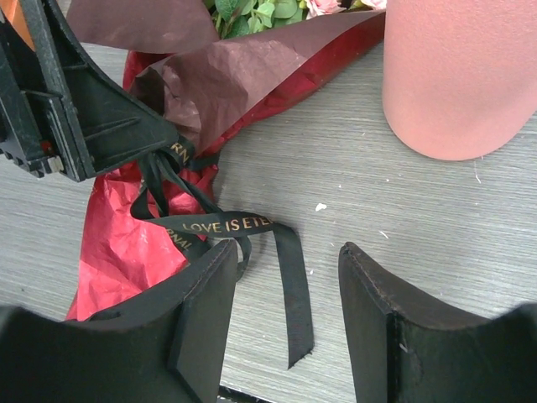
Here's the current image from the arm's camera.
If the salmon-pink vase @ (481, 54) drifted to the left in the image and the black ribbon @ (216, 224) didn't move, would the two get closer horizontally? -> yes
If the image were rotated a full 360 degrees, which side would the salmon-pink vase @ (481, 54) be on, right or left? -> right
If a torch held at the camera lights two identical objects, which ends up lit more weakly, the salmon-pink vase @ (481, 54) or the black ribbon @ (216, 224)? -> the black ribbon
